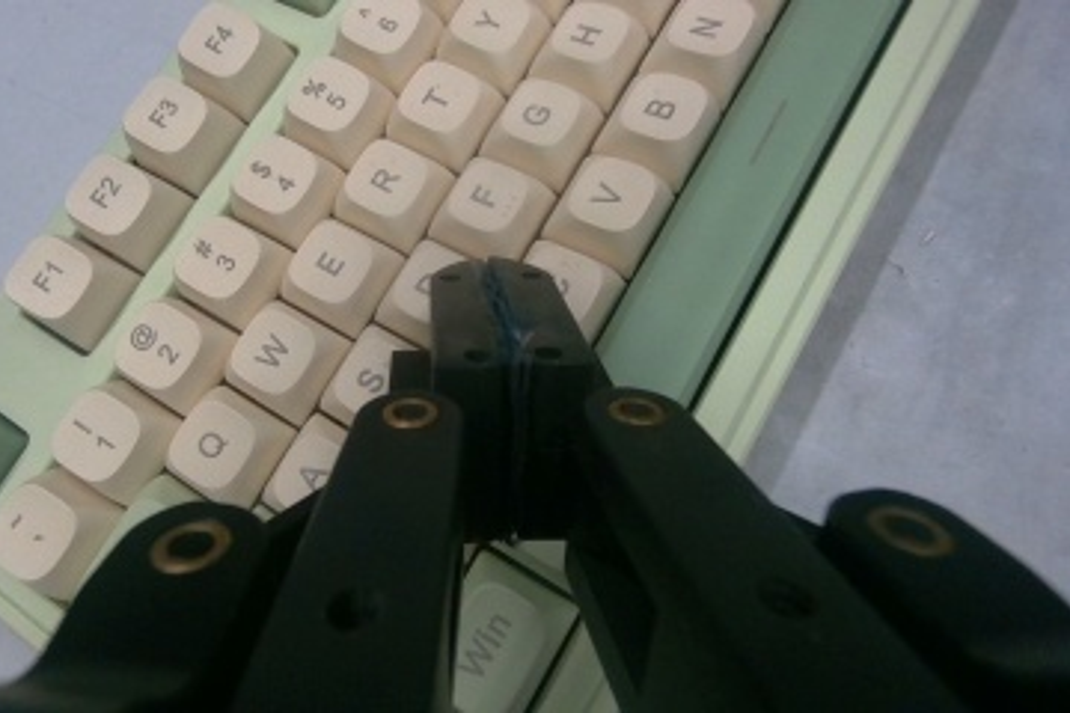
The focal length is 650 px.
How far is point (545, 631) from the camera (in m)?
0.095
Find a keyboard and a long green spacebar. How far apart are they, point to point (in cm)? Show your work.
Keyboard: at (646, 144), depth ≈ 11.2 cm
Long green spacebar: at (694, 280), depth ≈ 10.5 cm
Gap in the image plane ≈ 2.5 cm
Depth gap = 11.2 − 10.5 = 0.7 cm
Total distance = √(gap in the image plane² + depth gap²) = √(2.5² + 0.7²) = 2.6 cm
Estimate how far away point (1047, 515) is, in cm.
10.9
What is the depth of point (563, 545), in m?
0.092
